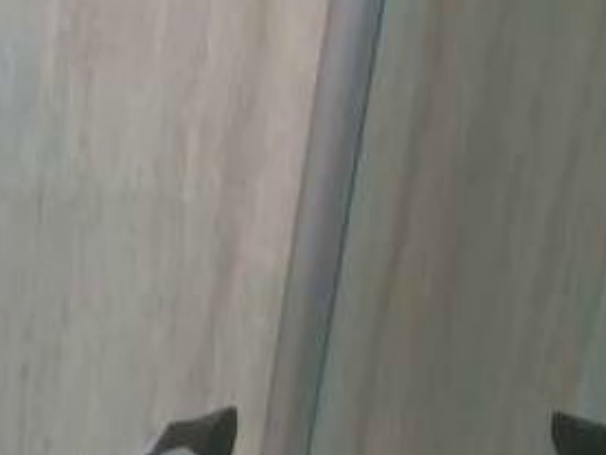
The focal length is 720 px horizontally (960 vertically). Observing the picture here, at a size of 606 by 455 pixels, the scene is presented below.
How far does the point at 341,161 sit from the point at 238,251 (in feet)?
0.375

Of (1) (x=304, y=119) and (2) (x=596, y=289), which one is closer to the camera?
(2) (x=596, y=289)

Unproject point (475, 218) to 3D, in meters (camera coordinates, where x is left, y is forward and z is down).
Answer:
(-0.145, 0.593, -0.006)

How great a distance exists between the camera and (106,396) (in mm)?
618

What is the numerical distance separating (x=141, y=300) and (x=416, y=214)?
0.792ft

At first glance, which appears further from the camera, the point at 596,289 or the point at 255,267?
the point at 255,267

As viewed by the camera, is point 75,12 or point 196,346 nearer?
point 75,12

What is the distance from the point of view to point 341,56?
0.658 metres

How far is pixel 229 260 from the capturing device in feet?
2.183

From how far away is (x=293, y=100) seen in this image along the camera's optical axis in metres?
0.663

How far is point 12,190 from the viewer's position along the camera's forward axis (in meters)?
0.517

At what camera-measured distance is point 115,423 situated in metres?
0.631

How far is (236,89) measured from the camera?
61.8 cm

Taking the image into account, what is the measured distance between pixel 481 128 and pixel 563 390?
0.169 meters

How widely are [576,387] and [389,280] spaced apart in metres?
0.186

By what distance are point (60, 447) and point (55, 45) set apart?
0.246m

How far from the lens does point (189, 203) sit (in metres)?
0.619

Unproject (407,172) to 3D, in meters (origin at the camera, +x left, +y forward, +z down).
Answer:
(-0.095, 0.642, -0.038)

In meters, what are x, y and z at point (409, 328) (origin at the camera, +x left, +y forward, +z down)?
(-0.097, 0.648, 0.068)

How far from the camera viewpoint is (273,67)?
63.7cm

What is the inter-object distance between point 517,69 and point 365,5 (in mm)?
152
